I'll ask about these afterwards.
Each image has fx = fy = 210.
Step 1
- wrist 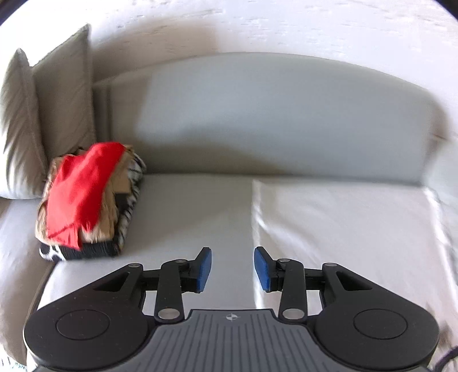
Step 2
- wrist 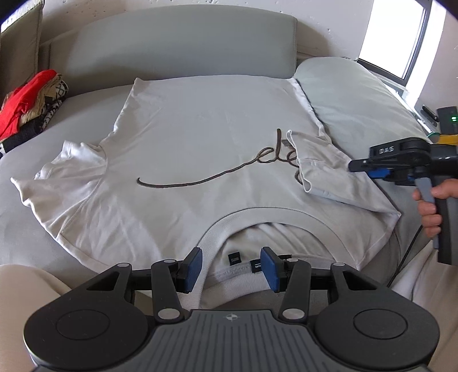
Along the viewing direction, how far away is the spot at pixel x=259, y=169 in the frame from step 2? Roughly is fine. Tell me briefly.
281 millimetres from the camera.
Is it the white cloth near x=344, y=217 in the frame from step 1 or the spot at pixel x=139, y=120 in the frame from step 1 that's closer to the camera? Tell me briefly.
The white cloth near x=344, y=217 in the frame from step 1 is the nearer one.
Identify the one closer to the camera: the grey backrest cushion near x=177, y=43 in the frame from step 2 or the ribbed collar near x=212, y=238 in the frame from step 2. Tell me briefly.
The ribbed collar is nearer.
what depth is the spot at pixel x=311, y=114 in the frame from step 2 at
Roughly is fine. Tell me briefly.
Depth: 418 millimetres.
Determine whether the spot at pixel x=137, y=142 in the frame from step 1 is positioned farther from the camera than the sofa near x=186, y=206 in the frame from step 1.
Yes.
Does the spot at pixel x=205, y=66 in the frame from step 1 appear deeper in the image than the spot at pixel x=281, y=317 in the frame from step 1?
Yes.
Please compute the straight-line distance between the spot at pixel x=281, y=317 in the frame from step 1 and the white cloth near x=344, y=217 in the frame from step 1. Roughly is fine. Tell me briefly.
About 351 millimetres.
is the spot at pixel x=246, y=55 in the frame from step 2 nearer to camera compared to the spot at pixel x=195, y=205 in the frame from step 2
No.
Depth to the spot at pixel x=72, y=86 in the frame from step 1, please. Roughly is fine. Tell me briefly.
387 millimetres.
